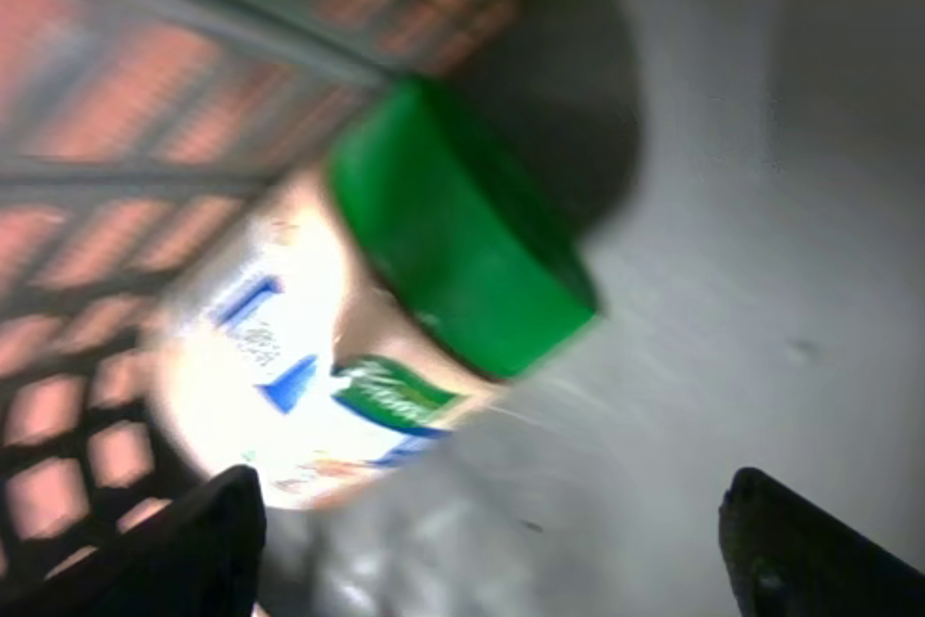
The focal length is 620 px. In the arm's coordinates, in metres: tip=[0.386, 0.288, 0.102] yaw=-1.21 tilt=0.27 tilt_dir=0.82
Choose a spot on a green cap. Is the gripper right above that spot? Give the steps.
Green cap: pixel (466, 228)
Going straight down, the gripper lands at: (519, 340)
Offset right in the image ~ -0.006 m
Offset up in the image ~ 0.040 m
Image right, in the arm's axes = (cos(yaw), sin(yaw)) = (cos(-1.21), sin(-1.21)) = (0.353, -0.936)
Image up, in the arm's axes = (-sin(yaw), cos(yaw)) = (0.936, 0.353)
Move = offset right * image right + offset up * image up = -0.006 * (0.353, -0.936) + 0.040 * (0.936, 0.353) = (0.035, 0.020) m
Goal = tip + move = (0.386, 0.288) + (0.035, 0.020) = (0.421, 0.308) m
Length of the move = sqrt(0.035**2 + 0.020**2) = 0.040 m
Lined up (within 0.02 m)? 0.040 >= 0.02, so no
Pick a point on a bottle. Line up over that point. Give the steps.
Bottle: pixel (350, 322)
Going straight down, the gripper lands at: (519, 340)
Offset right in the image ~ -0.027 m
Offset up in the image ~ 0.022 m
Image right, in the arm's axes = (cos(yaw), sin(yaw)) = (cos(-1.21), sin(-1.21)) = (0.353, -0.936)
Image up, in the arm's axes = (-sin(yaw), cos(yaw)) = (0.936, 0.353)
Move = offset right * image right + offset up * image up = -0.027 * (0.353, -0.936) + 0.022 * (0.936, 0.353) = (0.011, 0.033) m
Goal = tip + move = (0.386, 0.288) + (0.011, 0.033) = (0.397, 0.321) m
Length of the move = sqrt(0.011**2 + 0.033**2) = 0.035 m
Lined up before the move (within 0.02 m)? 0.035 >= 0.02, so no
